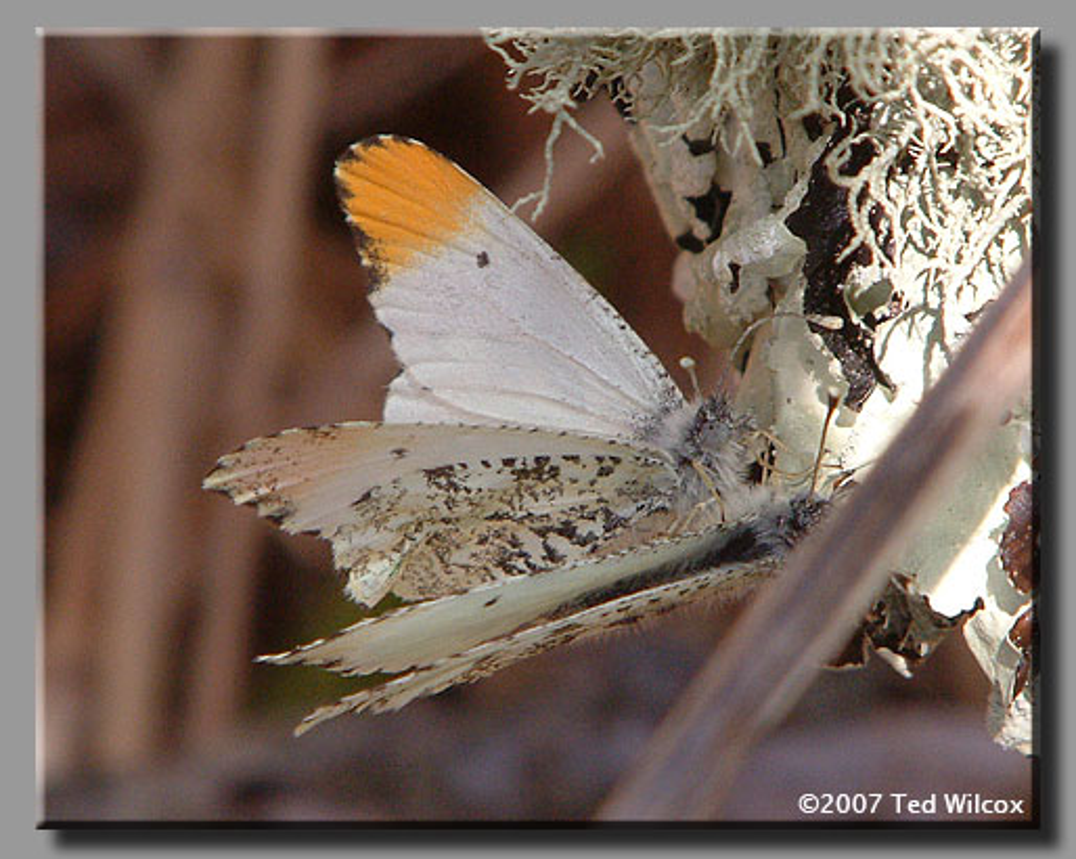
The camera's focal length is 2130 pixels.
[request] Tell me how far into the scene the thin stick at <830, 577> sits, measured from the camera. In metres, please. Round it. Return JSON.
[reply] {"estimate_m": 0.08}
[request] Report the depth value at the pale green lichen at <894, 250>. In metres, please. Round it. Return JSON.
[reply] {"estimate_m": 0.11}
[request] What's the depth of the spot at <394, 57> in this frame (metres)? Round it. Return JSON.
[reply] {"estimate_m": 0.12}
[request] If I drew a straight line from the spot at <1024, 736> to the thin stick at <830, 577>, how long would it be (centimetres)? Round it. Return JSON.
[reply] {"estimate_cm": 4}
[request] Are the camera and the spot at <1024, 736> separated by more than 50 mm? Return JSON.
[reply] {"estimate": true}
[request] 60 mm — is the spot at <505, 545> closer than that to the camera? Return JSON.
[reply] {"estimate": false}
